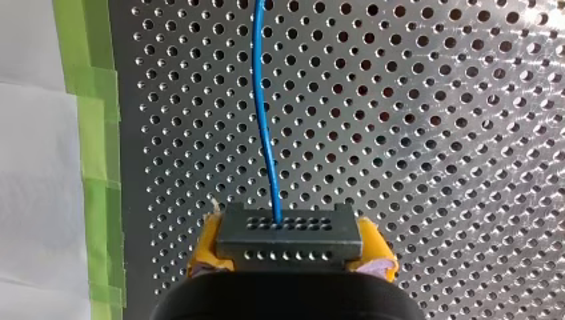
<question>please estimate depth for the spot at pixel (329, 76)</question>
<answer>~32.8 centimeters.</answer>
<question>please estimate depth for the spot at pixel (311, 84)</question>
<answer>~33.5 centimeters.</answer>
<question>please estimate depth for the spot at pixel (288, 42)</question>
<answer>~32.1 centimeters.</answer>
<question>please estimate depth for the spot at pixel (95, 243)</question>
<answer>~42.3 centimeters.</answer>
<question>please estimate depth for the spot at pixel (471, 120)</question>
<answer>~32.2 centimeters.</answer>
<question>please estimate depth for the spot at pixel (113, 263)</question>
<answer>~42.9 centimeters.</answer>
